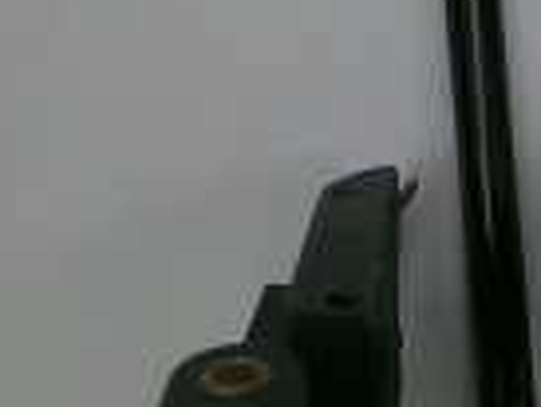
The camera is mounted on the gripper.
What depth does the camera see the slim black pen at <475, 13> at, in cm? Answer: 10.7
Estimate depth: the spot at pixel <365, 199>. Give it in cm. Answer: 8.9
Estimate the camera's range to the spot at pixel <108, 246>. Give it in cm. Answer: 12.1
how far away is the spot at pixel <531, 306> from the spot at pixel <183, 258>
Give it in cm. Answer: 4.7
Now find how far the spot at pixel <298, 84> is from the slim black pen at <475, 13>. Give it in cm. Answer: 2.5
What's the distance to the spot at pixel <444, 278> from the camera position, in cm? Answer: 11.2
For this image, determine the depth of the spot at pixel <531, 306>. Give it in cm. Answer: 11.0
